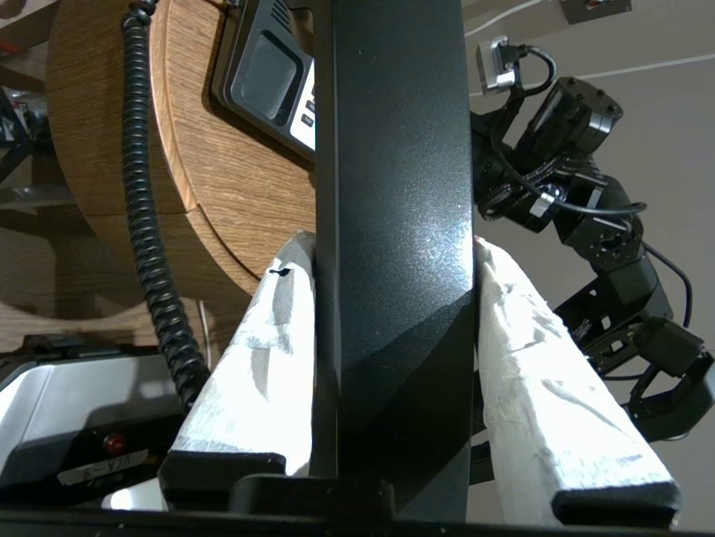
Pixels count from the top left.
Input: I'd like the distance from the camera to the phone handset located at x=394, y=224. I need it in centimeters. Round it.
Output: 10 centimeters
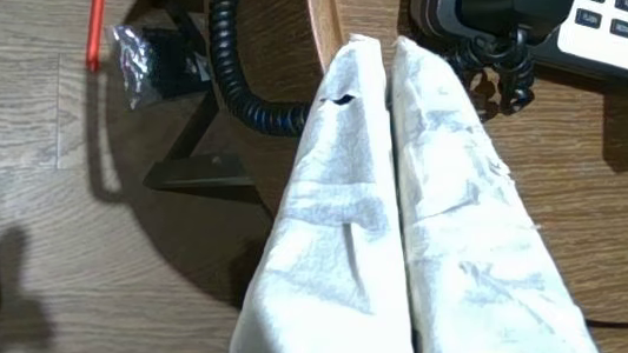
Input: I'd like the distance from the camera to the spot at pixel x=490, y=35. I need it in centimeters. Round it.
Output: 33 centimeters
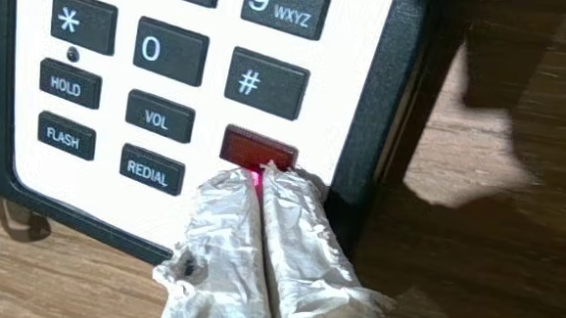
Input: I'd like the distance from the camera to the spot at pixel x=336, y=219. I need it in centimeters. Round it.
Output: 12 centimeters
